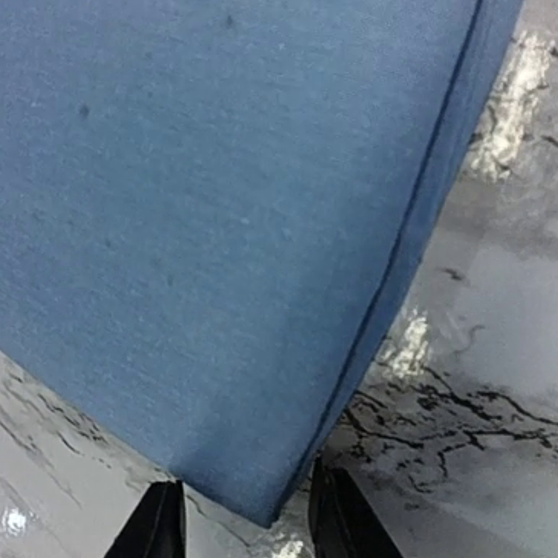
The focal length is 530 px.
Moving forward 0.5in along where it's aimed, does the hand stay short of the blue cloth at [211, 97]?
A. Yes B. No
A
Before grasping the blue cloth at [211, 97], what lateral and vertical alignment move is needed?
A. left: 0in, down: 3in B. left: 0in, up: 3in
B
